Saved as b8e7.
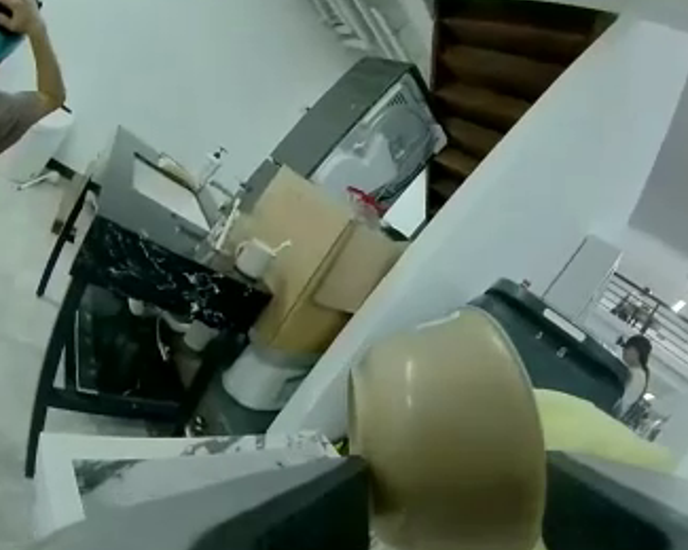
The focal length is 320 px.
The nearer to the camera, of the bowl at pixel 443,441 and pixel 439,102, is the bowl at pixel 443,441.
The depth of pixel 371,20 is 2.53 meters.
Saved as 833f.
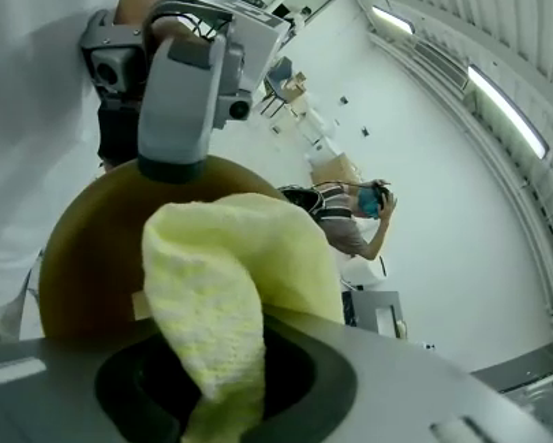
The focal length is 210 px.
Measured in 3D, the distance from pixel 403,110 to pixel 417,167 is 1.18 meters.
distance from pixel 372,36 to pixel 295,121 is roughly 2.85 meters
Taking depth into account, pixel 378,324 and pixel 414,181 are 2.88 meters apart.
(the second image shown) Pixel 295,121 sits 3.93 meters from the camera.
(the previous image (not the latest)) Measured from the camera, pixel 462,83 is 2.25 meters away.
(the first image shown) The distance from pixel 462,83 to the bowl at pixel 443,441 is 2.81 meters.
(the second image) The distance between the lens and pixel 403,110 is 3.31 meters.
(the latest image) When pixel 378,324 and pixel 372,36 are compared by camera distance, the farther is pixel 372,36.
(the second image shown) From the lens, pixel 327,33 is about 3.49 meters away.
